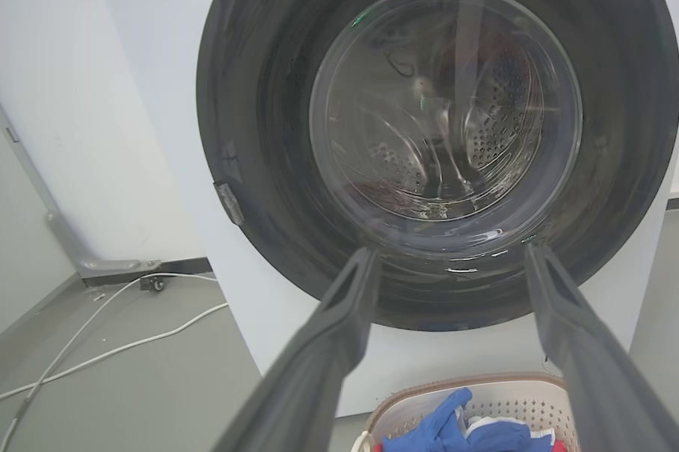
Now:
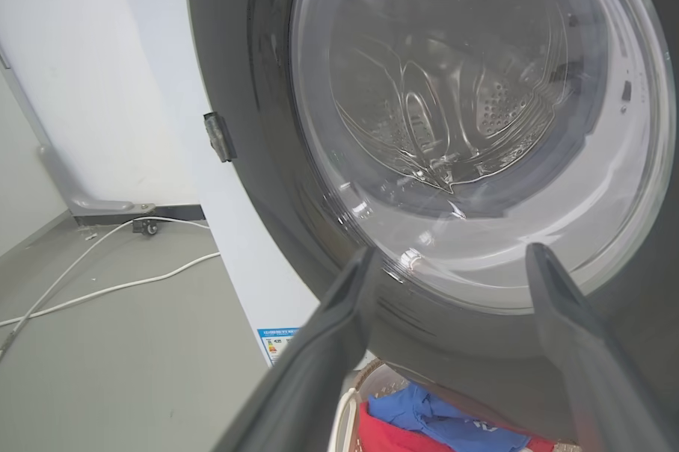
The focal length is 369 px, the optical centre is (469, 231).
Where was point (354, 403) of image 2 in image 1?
[367, 447]
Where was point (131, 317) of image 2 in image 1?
[143, 375]
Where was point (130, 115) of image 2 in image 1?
[135, 177]
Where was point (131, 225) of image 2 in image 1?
[139, 283]
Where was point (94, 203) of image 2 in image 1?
[102, 264]
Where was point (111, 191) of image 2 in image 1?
[117, 251]
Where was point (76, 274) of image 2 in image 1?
[87, 336]
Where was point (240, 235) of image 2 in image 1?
[248, 288]
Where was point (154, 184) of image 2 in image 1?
[160, 241]
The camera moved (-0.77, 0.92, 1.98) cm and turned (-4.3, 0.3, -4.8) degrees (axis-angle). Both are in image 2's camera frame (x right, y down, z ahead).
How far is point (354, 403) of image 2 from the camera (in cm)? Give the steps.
Same point in image 1: (367, 447)
Lens distortion: small
Corrected for the turn = (367, 447) rotated by (4.3, -0.3, 4.8) degrees = (353, 403)
Parallax in x = 353 - 354 = -1 px, too small to triangulate
Depth by eye ≈ 44.7 cm
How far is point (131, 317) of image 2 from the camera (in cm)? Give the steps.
Same point in image 1: (143, 375)
Lens distortion: too large to triangulate
Depth by eye ≈ 75.0 cm
